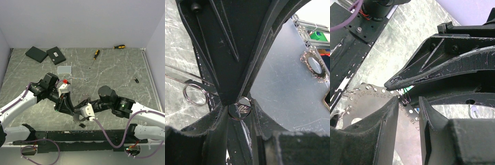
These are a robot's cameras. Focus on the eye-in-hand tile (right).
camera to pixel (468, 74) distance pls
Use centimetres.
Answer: 14.4
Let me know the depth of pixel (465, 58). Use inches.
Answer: 4.8
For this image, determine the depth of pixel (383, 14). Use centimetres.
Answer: 39.1
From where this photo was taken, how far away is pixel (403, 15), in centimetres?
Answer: 47.9
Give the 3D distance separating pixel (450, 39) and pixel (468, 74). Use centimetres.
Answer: 3.8
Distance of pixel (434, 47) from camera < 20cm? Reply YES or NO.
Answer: YES
